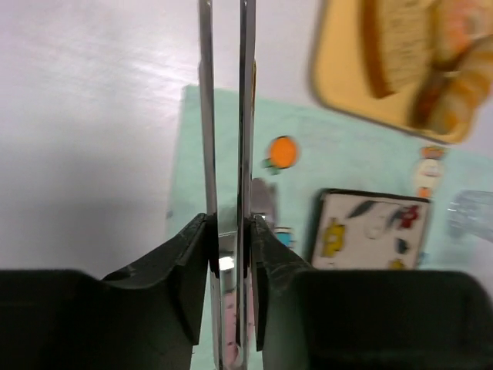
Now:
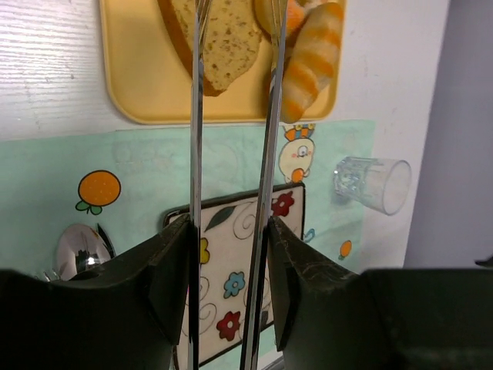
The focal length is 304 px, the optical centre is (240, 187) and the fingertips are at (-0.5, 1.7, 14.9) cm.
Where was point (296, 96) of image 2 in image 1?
[455, 109]
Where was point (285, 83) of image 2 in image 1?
[447, 97]
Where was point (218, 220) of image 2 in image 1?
[360, 211]
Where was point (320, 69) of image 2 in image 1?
[481, 88]
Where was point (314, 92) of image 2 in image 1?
[471, 108]
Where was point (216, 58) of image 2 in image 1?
[396, 64]
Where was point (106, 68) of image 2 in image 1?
[312, 56]
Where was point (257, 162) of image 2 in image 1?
[396, 169]
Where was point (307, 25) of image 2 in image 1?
[477, 50]
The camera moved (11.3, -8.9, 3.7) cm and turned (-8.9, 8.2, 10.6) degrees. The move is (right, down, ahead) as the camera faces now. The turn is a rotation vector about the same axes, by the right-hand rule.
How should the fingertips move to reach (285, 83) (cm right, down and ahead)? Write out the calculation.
Same point in image 1: (447, 97)
Lens distortion: small
With the camera's turn undone = (447, 97) rotated by (8.9, -8.2, -10.6) degrees = (377, 19)
Parallax in x = 377 − 285 = 92 px
Pixels from centre = 377 − 240 = 137 px
Depth = (focal length × move right − pixels from centre × move ahead) ÷ parallax = (304 × 11.3 − 137 × 3.7) ÷ 92 = (3435.2 − 506.9) ÷ 92 = 2928.3 ÷ 92 = 31.8 cm
Right of the camera = (x − centre x) × depth ÷ focal length = (285 − 240) × 31.8 ÷ 304 = 4.7 cm
Down from the camera = (y − centre y) × depth ÷ focal length = (83 − 187) × 31.8 ÷ 304 = -10.9 cm
From the fingertips = (right, down, depth) − fingertips = (4.7, -10.9, 31.8) − (-0.5, 1.7, 14.9) = (5.2, -12.6, 16.9) cm
Would the fingertips close on that exact spot? no
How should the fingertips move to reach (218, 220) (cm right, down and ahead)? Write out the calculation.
Same point in image 1: (360, 211)
Lens distortion: small
With the camera's turn undone = (360, 211) rotated by (8.9, -8.2, -10.6) degrees = (311, 146)
Parallax in x = 311 − 218 = 93 px
Pixels from centre = 311 − 240 = 71 px
Depth = (focal length × move right − pixels from centre × move ahead) ÷ parallax = (304 × 11.3 − 71 × 3.7) ÷ 93 = (3435.2 − 262.7) ÷ 93 = 3172.5 ÷ 93 = 34.1 cm
Right of the camera = (x − centre x) × depth ÷ focal length = (218 − 240) × 34.1 ÷ 304 = -2.5 cm
Down from the camera = (y − centre y) × depth ÷ focal length = (220 − 187) × 34.1 ÷ 304 = 3.7 cm
From the fingertips = (right, down, depth) − fingertips = (-2.5, 3.7, 34.1) − (-0.5, 1.7, 14.9) = (-2.0, 2.0, 19.2) cm
Would the fingertips close on that exact spot? no
